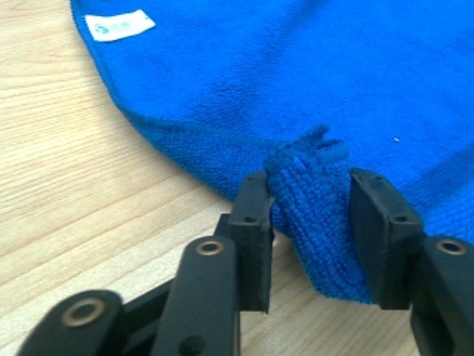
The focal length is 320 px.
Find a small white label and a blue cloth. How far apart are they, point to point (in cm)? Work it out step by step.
Small white label: at (113, 27), depth ≈ 18.3 cm
Blue cloth: at (448, 94), depth ≈ 19.1 cm
Offset across the image ≈ 19.9 cm
Depth offset = 19.1 - 18.3 = 0.8 cm
Total distance = √(offset across the image² + depth offset²) = √(19.9² + 0.8²) = 19.9 cm
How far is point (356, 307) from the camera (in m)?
0.122
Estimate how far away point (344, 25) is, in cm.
21.4
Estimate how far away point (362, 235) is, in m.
0.090
